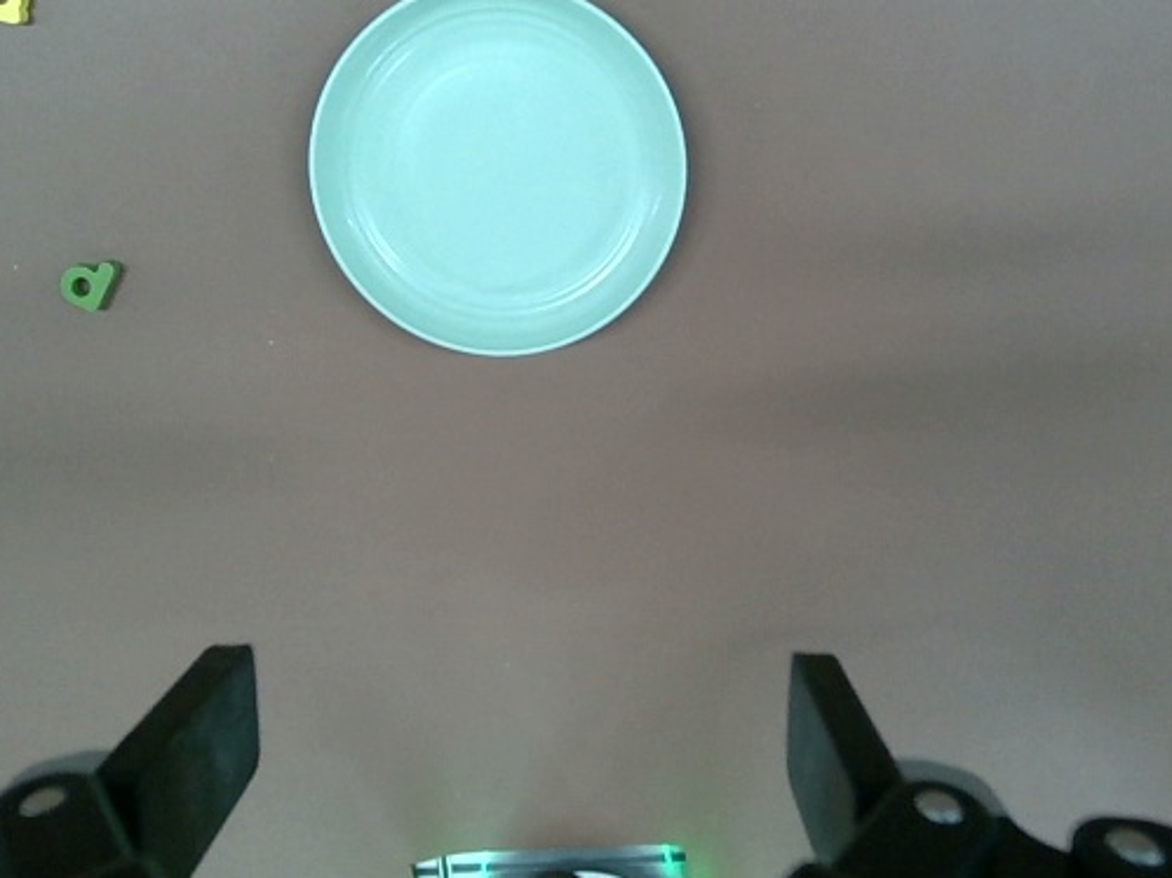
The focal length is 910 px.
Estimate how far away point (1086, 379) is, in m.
0.55
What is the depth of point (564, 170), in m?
0.50
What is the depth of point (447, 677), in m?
0.61
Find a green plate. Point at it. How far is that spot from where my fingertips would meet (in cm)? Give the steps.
Where the fingertips would meet: at (531, 672), depth ≈ 16.4 cm
Green plate: at (499, 165), depth ≈ 49.8 cm
Ahead = object depth - fingertip depth = 49.8 - 16.4 = 33.4 cm
Right of the fingertips ≈ -3.9 cm
Down from the fingertips ≈ -15.6 cm
Total distance = √(ahead² + right² + down²) = √(33.4² + (-3.9)² + (-15.6)²) = 37.1 cm
